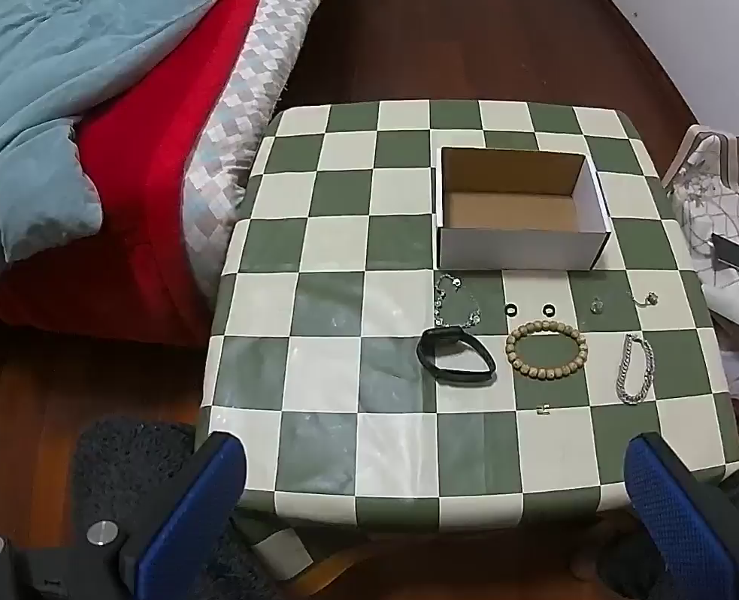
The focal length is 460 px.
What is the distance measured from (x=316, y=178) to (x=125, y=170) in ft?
0.933

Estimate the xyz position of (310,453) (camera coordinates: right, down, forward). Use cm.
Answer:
(-5.9, 14.5, 42.1)

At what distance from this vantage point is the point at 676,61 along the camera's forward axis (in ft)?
3.911

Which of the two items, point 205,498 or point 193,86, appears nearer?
point 205,498

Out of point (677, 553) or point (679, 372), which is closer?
point (677, 553)

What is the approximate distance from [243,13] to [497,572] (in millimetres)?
1230

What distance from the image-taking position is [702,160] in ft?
2.599

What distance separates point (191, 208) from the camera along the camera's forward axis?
0.594 meters

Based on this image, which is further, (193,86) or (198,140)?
(193,86)

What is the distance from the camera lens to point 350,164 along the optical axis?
0.607 metres

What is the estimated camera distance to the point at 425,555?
74.9cm

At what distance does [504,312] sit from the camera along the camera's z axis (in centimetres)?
47.3

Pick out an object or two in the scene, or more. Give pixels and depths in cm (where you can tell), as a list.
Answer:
- open empty cardboard box (519, 211): 53.8 cm
- thin silver charm bracelet (456, 299)
- bed (75, 106): 60.8 cm
- wooden bead bracelet (546, 351)
- green-and-white checkered table (353, 241): 54.1 cm
- black band (455, 359)

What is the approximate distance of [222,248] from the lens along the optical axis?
0.624 metres

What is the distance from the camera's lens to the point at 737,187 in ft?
2.738

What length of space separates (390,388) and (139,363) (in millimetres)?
812

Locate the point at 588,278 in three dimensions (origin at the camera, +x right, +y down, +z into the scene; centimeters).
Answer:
(24.7, -2.4, 48.2)

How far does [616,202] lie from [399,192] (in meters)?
0.287
